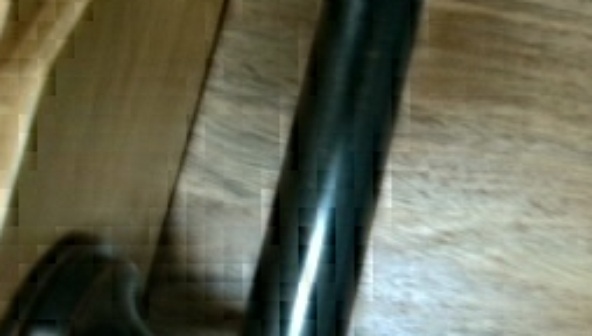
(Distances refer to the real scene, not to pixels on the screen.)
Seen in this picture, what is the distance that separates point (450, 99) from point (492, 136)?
1.7cm

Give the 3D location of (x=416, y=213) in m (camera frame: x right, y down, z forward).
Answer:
(0.035, 0.013, 0.210)

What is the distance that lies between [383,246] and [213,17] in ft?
0.276

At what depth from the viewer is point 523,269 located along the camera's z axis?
0.673 feet

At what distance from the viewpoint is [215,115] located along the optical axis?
22.0cm

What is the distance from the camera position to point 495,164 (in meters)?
0.208

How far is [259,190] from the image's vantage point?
0.217 metres

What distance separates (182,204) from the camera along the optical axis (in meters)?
0.219

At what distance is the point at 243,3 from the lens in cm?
22.1

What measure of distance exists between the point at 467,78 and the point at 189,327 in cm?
11.0

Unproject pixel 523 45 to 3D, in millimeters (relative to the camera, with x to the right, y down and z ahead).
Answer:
(68, -37, 209)

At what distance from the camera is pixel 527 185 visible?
0.207 m

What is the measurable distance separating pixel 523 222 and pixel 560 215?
0.011 m

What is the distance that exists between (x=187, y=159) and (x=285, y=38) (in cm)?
4.7

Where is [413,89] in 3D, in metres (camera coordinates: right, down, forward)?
(0.035, -0.023, 0.213)

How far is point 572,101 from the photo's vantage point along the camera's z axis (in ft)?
0.678

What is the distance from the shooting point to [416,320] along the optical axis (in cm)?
20.8

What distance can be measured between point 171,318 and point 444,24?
0.389 feet
